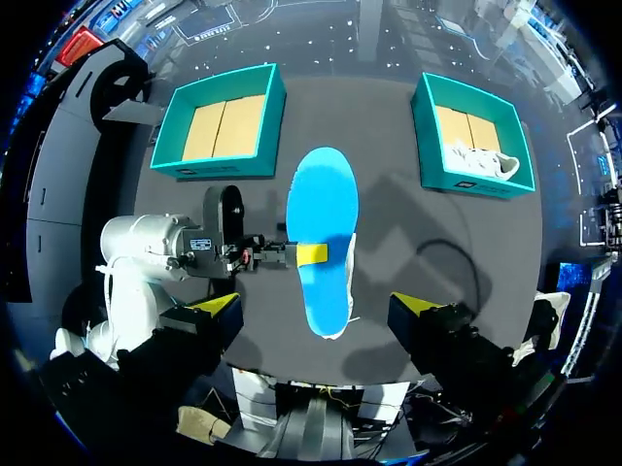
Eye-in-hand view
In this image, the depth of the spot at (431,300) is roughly 483mm.
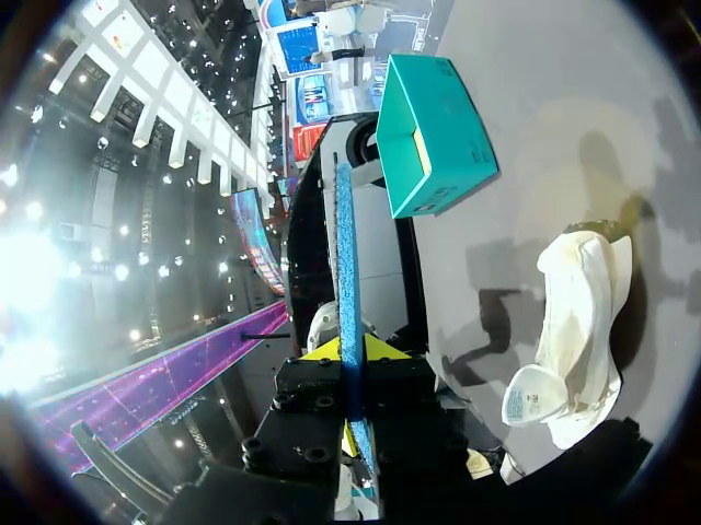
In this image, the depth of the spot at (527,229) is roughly 296mm.
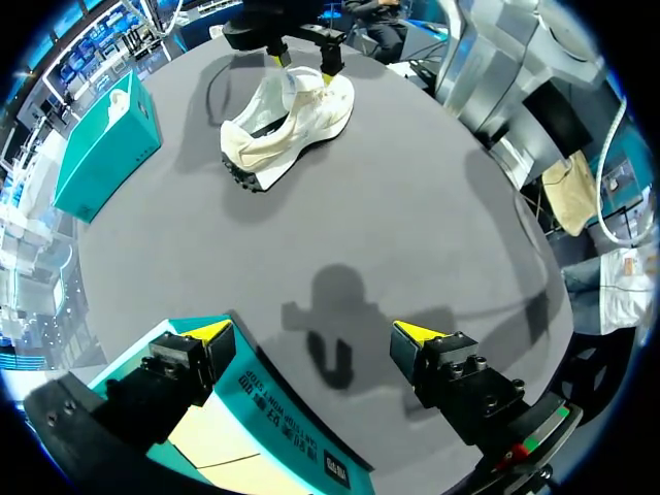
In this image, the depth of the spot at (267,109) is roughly 284mm.
